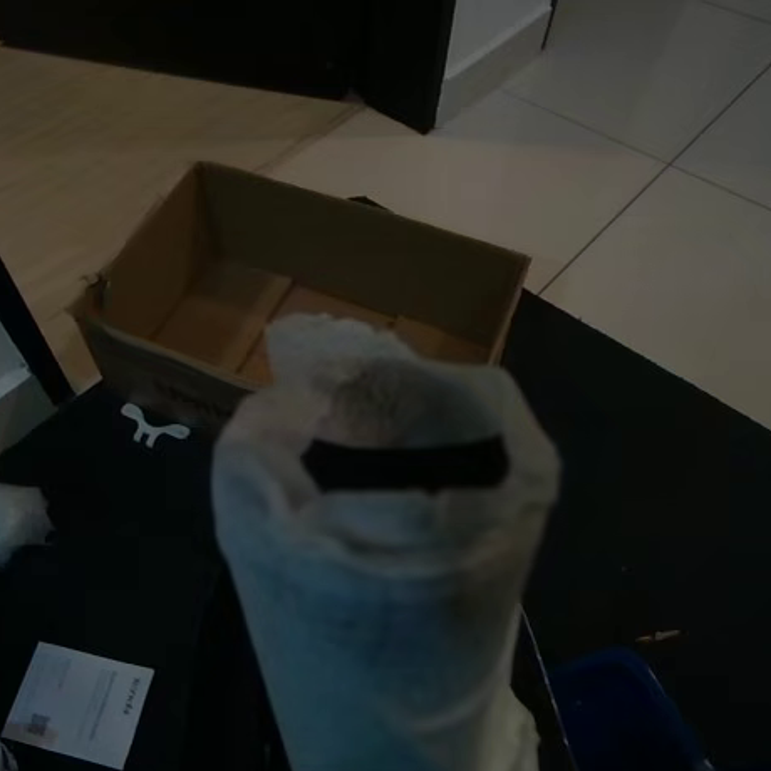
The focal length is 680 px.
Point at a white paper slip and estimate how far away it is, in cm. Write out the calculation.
Position in the image: (77, 704)
Edge pixels: (22, 687), (138, 720)
Apparent span = √((138 - 22)² + (720 - 687)²) = 121 px
Physical span ≈ 12.3 cm
Depth = focal length · physical span / apparent span = 680 · 12.3 / 121 = 69.1 cm
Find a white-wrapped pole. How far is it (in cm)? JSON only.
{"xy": [379, 595], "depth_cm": 12.1}
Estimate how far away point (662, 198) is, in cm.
117.9
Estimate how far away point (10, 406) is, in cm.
80.2
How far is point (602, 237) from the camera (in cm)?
112.2
